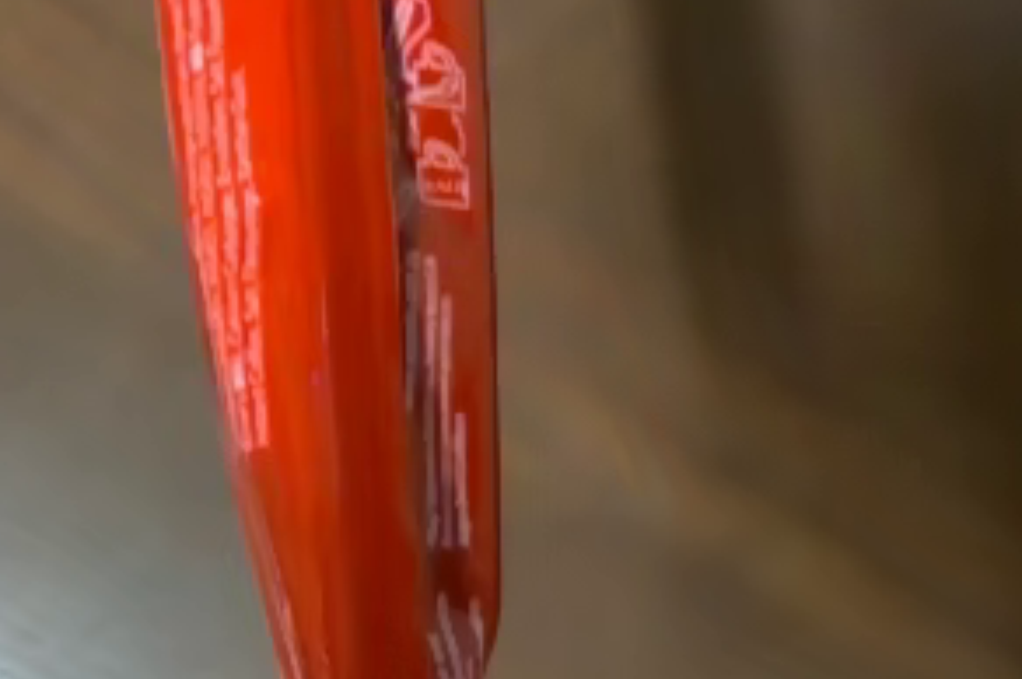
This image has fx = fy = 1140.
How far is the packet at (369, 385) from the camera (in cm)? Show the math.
Actual size ≈ 2.2 cm
Opposite edges: (218, 391), (491, 382)
Apparent size = √((491 - 218)² + (391 - 382)²) = 273 px
Depth = focal length × actual size / apparent size = 1140 × 2.2 / 273 = 9.2 cm
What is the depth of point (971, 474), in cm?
25.4
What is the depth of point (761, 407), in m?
0.254
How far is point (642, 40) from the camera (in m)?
0.258
